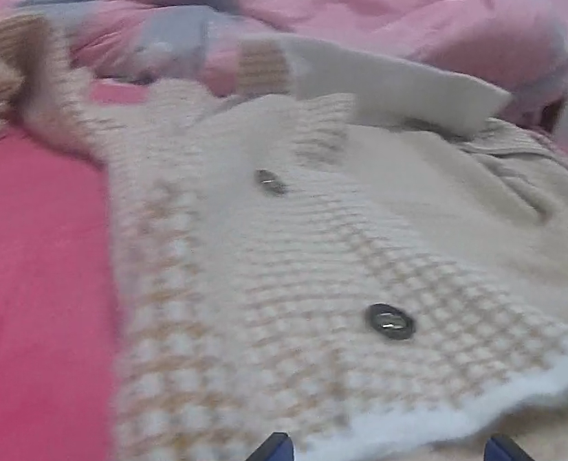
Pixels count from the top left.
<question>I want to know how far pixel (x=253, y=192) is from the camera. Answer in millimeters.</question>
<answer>391 mm</answer>
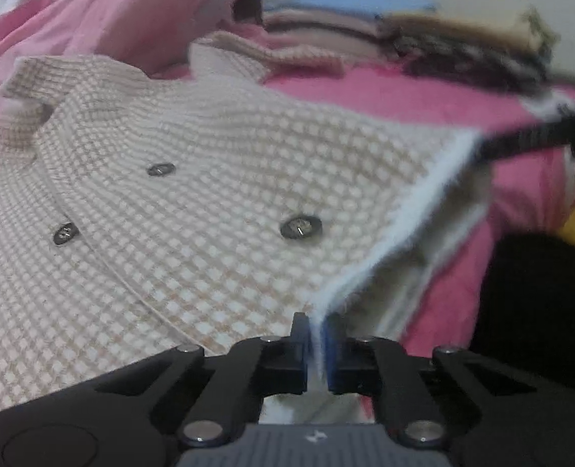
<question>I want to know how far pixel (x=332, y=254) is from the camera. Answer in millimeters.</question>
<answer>229 mm</answer>
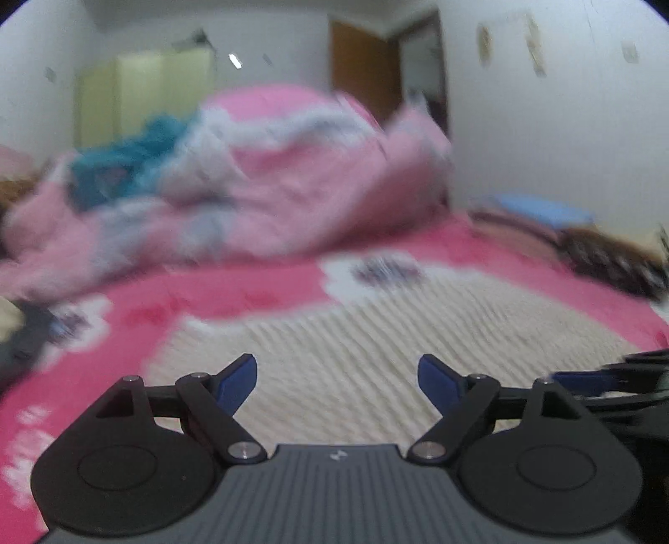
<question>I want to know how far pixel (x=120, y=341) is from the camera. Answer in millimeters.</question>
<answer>361 mm</answer>
